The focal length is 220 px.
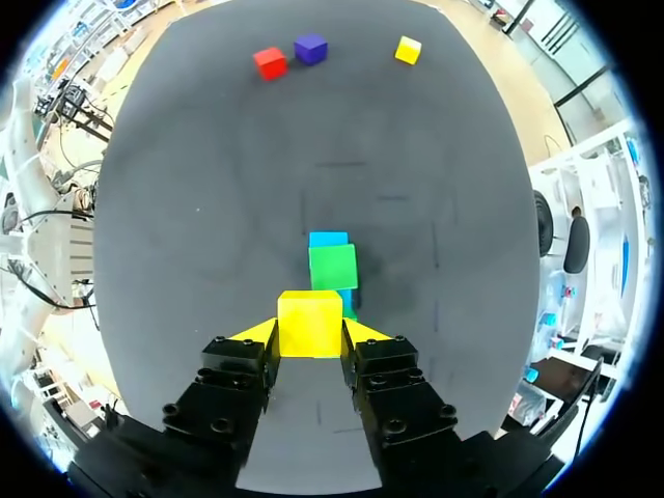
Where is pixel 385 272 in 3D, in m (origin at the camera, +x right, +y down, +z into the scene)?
(0.063, 0.029, 0.198)

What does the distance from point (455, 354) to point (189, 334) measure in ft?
0.987

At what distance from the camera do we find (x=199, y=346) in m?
0.194

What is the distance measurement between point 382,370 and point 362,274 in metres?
0.134

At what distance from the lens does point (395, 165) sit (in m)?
0.203

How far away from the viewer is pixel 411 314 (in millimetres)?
195

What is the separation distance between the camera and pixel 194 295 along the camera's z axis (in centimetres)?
19.7

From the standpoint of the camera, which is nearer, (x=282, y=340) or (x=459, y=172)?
(x=282, y=340)

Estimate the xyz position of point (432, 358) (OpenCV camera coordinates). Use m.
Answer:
(0.125, 0.128, 0.191)

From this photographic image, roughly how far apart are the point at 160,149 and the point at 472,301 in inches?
16.37

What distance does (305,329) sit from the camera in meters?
0.098

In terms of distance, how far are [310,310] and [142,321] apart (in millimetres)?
245

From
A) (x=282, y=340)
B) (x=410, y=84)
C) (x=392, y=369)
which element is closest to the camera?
(x=392, y=369)

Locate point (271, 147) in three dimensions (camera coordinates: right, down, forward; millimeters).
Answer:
(-47, -96, 206)

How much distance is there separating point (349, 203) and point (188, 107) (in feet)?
0.802

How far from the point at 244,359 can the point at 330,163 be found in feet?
0.612

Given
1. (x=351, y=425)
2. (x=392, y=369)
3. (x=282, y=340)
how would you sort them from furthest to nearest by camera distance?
(x=351, y=425)
(x=282, y=340)
(x=392, y=369)

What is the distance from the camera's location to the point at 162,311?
0.196 meters

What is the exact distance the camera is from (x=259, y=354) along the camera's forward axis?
6.6 cm

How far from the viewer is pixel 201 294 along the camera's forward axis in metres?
0.197

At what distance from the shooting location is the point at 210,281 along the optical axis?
0.650 ft

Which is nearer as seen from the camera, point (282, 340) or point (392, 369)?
point (392, 369)

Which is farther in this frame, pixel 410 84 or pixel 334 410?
pixel 410 84
